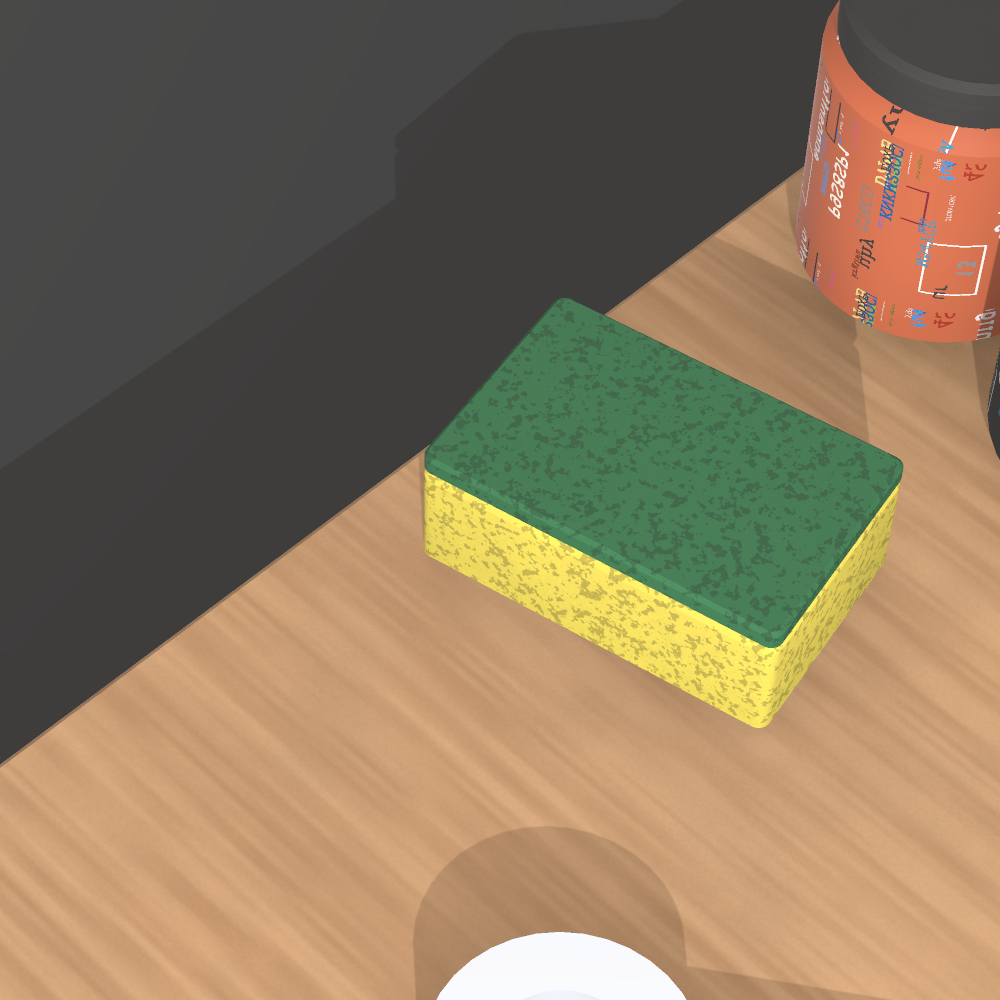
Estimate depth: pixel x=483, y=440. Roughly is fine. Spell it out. twenty-eight inches
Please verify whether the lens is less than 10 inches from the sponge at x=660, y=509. no
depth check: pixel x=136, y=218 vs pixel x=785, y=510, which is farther pixel x=136, y=218
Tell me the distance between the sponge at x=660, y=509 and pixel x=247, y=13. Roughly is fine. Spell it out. eight inches
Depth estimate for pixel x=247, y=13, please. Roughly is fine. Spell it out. thirty-two inches
